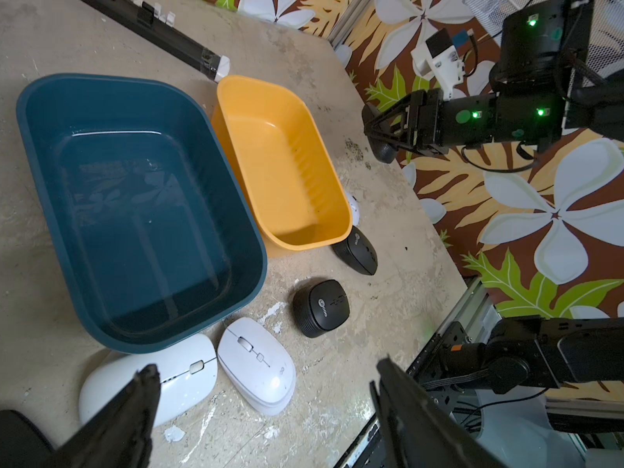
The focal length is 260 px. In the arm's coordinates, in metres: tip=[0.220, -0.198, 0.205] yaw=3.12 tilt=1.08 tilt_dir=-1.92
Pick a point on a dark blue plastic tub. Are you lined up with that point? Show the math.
Dark blue plastic tub: at (158, 242)
Spot straight below the gripper: (173, 384)
Offset right in the image ≈ -0.035 m
Offset up in the image ≈ 0.125 m
Image right, in the arm's axes = (cos(yaw), sin(yaw)) = (cos(3.12), sin(3.12)) = (-1.000, 0.022)
Image up, in the arm's axes = (-sin(yaw), cos(yaw)) = (-0.022, -1.000)
Move = offset right × image right + offset up × image up = -0.035 × (-1.000, 0.022) + 0.125 × (-0.022, -1.000) = (0.032, -0.126) m
Goal = tip + move = (0.220, -0.198) + (0.032, -0.126) = (0.252, -0.324) m
Length of the move = √(0.032² + (-0.126)²) = 0.130 m
Lined up (within 0.02 m)? 0.130 ≥ 0.02, so no
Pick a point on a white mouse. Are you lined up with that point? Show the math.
White mouse: at (254, 359)
Spot straight below the gripper: (173, 384)
Offset right in the image ≈ 0.076 m
Offset up in the image ≈ 0.021 m
Image right, in the arm's axes = (cos(yaw), sin(yaw)) = (cos(3.12), sin(3.12)) = (-1.000, 0.022)
Image up, in the arm's axes = (-sin(yaw), cos(yaw)) = (-0.022, -1.000)
Move = offset right × image right + offset up × image up = 0.076 × (-1.000, 0.022) + 0.021 × (-0.022, -1.000) = (-0.076, -0.019) m
Goal = tip + move = (0.220, -0.198) + (-0.076, -0.019) = (0.144, -0.217) m
Length of the move = √((-0.076)² + (-0.019)²) = 0.078 m
Lined up (within 0.02 m)? 0.078 ≥ 0.02, so no
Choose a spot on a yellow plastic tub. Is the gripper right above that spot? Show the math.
Yellow plastic tub: at (262, 121)
Spot straight below the gripper: (173, 384)
Offset right in the image ≈ 0.077 m
Offset up in the image ≈ 0.357 m
Image right, in the arm's axes = (cos(yaw), sin(yaw)) = (cos(3.12), sin(3.12)) = (-1.000, 0.022)
Image up, in the arm's axes = (-sin(yaw), cos(yaw)) = (-0.022, -1.000)
Move = offset right × image right + offset up × image up = 0.077 × (-1.000, 0.022) + 0.357 × (-0.022, -1.000) = (-0.085, -0.355) m
Goal = tip + move = (0.220, -0.198) + (-0.085, -0.355) = (0.135, -0.553) m
Length of the move = √((-0.085)² + (-0.355)²) = 0.365 m
Lined up (within 0.02 m)? 0.365 ≥ 0.02, so no
